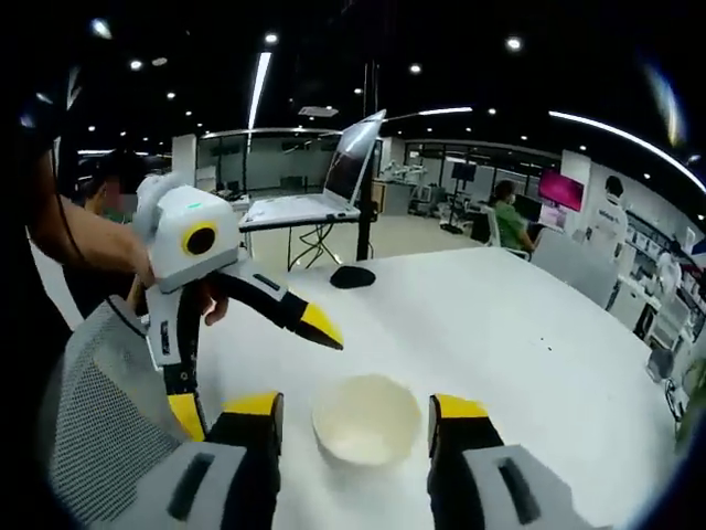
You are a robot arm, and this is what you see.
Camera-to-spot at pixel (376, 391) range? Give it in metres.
Around 0.157 m.
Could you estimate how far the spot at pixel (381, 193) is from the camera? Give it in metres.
Around 4.627 m.
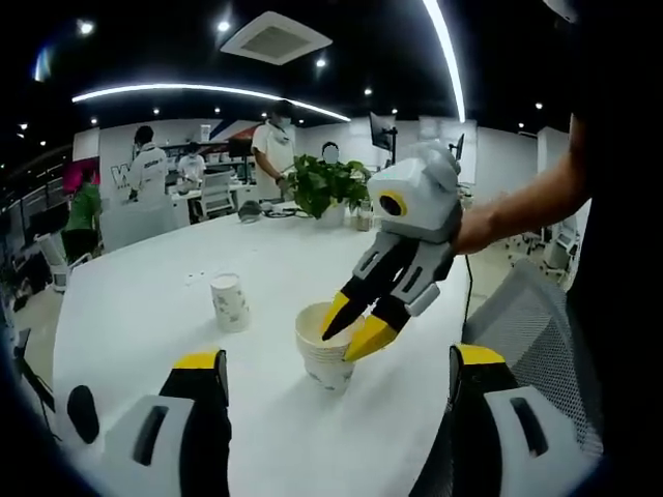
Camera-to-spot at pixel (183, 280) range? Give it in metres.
Around 0.470 m.
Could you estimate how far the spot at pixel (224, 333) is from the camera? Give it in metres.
Around 0.321 m.
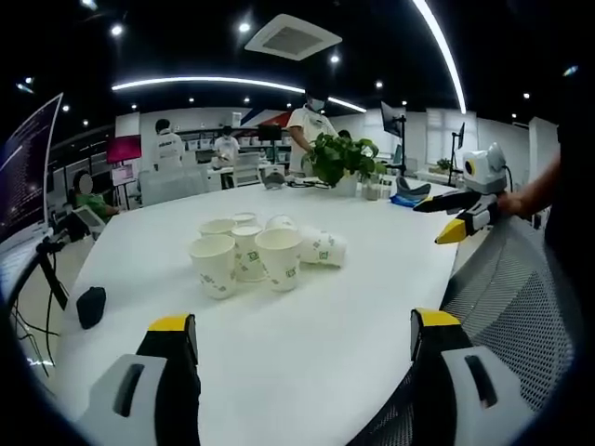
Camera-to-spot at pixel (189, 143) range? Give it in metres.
Around 4.040 m.
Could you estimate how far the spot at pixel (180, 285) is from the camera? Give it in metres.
Around 0.292 m.
